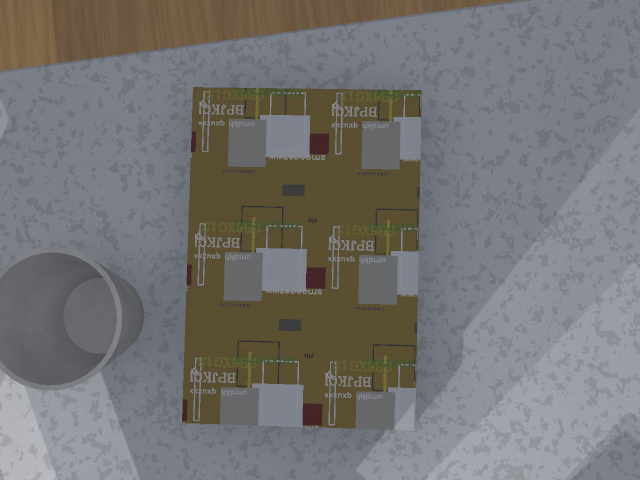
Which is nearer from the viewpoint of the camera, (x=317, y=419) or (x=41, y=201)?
(x=317, y=419)

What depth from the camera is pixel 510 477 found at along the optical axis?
0.64 m

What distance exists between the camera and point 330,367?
622 millimetres

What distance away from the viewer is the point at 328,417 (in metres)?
0.62

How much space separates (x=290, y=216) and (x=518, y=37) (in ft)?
0.64

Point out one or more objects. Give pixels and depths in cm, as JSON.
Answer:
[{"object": "book", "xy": [303, 258], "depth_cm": 62.7}]

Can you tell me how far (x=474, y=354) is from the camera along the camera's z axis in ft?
2.11

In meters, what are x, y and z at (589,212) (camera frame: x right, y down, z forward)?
(0.177, -0.018, 0.646)

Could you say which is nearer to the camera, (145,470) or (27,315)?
(27,315)

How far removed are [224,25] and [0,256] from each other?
2.327 feet

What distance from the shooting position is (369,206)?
627 mm

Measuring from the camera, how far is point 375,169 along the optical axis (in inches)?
24.74

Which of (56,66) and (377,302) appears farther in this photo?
(56,66)

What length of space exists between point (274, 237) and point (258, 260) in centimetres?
1.8

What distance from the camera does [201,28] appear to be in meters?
1.30

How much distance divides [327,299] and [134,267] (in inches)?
5.31

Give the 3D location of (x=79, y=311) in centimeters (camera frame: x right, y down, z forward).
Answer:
(-16.0, 4.8, 65.5)

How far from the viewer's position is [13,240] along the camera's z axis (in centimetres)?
66.4
